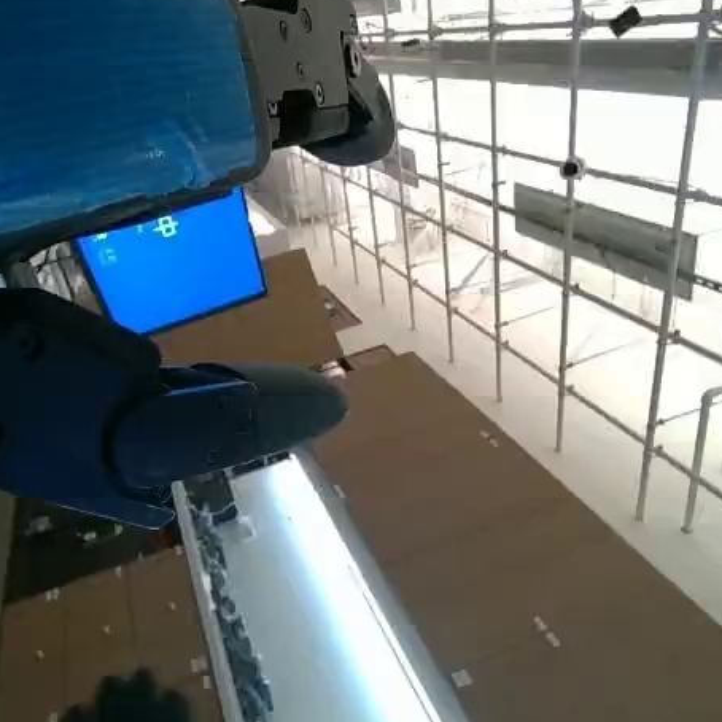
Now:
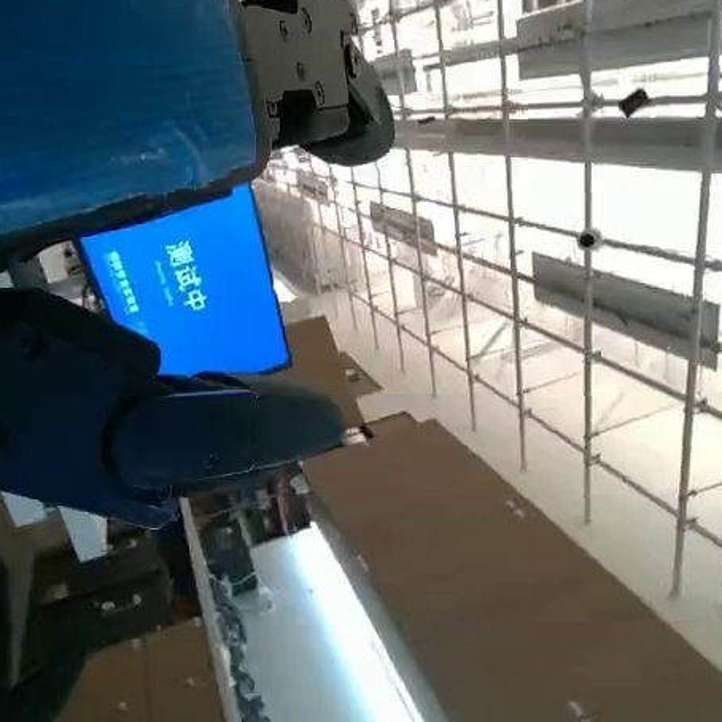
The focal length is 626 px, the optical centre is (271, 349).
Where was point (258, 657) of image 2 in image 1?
[238, 582]
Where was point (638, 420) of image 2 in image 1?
[612, 351]
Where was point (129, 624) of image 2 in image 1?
[111, 552]
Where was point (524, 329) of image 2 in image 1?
[503, 262]
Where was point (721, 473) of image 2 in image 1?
[689, 402]
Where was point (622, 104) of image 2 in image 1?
[612, 24]
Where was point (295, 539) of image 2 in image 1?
[274, 471]
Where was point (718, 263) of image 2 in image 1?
[699, 192]
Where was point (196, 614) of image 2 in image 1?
[177, 542]
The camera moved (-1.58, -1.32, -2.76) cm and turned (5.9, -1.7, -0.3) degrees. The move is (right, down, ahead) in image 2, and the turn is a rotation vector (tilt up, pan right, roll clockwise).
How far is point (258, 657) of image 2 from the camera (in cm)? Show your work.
Match in image 1: (238, 582)
Lens distortion: small
Corrected for the turn = (238, 582) rotated by (-5.9, 1.7, 0.3) degrees = (254, 658)
Parallax in x = 254 - 258 = -4 px, too small to triangulate
Depth by eye: about 289.2 cm
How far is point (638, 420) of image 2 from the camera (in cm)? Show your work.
Match in image 1: (612, 351)
Lens distortion: small
Corrected for the turn = (612, 351) rotated by (-5.9, 1.7, 0.3) degrees = (638, 418)
Parallax in y = 418 - 420 = -2 px, too small to triangulate
Depth by eye: about 321.4 cm
